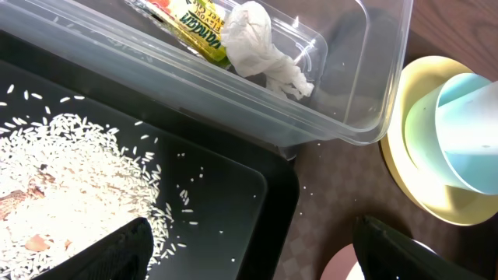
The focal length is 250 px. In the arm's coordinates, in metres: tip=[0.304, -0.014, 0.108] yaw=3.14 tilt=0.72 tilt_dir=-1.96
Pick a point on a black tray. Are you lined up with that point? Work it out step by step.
Black tray: at (244, 194)
Going straight down, the gripper lands at: (205, 209)
Error right in the image: about 0.032 m
Error up in the image: about 0.012 m
Image right, in the arm's axes = (cos(yaw), sin(yaw)) = (cos(3.14), sin(3.14)) = (-1.000, 0.002)
Image up, in the arm's axes = (-sin(yaw), cos(yaw)) = (-0.002, -1.000)
Move = error right * image right + error up * image up = 0.032 * (-1.000, 0.002) + 0.012 * (-0.002, -1.000) = (-0.032, -0.012) m
Target = tip + move = (0.304, -0.014) + (-0.032, -0.012) = (0.272, -0.026) m
Length of the move = sqrt((-0.032)^2 + (-0.012)^2) = 0.034 m
Lined up (within 0.02 m)? 0.034 >= 0.02, so no
